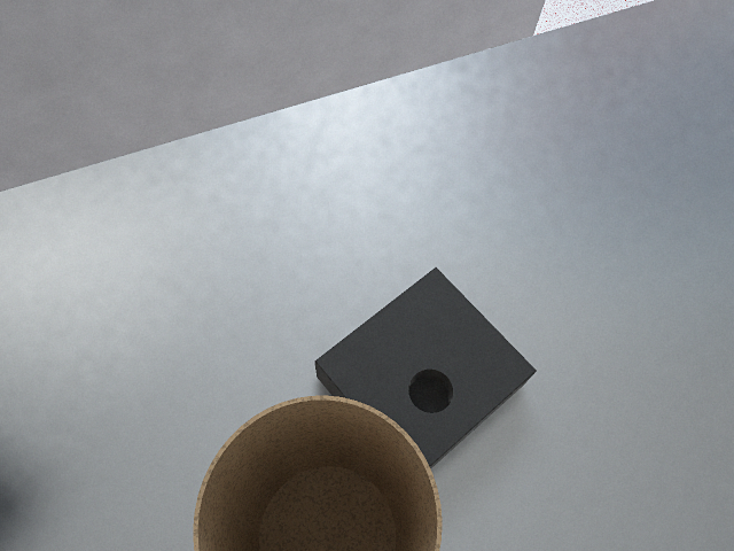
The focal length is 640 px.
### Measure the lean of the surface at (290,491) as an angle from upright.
90°

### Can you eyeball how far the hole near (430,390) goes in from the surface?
1.3 cm

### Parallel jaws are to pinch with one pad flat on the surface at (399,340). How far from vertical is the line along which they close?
0°

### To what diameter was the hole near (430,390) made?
1.8 cm

